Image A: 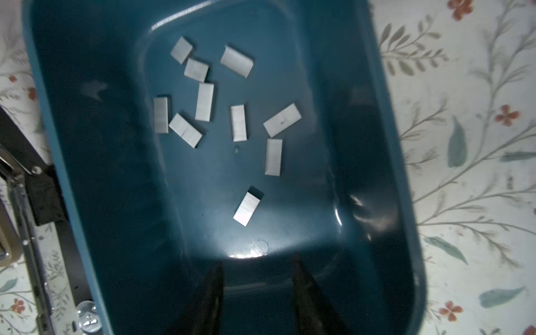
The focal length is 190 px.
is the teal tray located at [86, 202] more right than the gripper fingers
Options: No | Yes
No

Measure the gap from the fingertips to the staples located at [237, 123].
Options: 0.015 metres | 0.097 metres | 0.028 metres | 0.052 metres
0.097 metres

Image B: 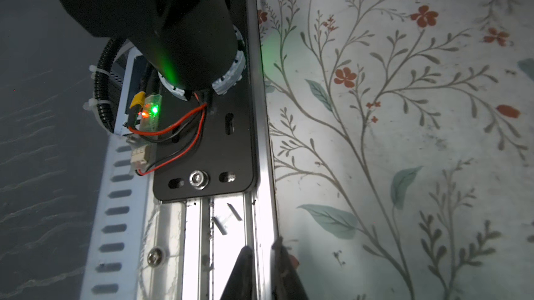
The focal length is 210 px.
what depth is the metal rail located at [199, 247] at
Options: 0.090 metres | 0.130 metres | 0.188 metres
0.130 metres

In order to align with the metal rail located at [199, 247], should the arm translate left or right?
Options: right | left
left

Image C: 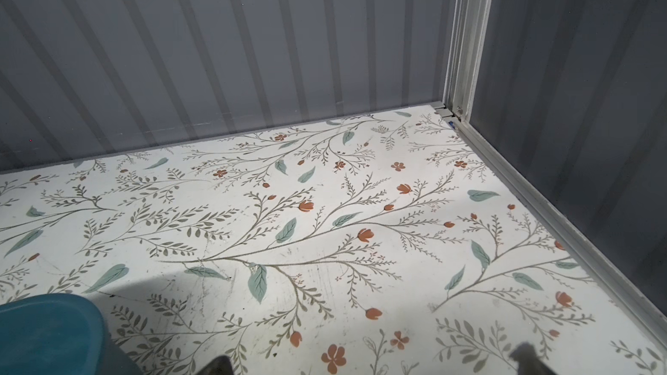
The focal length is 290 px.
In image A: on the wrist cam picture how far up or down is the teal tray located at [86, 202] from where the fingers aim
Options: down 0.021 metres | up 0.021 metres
up 0.021 metres

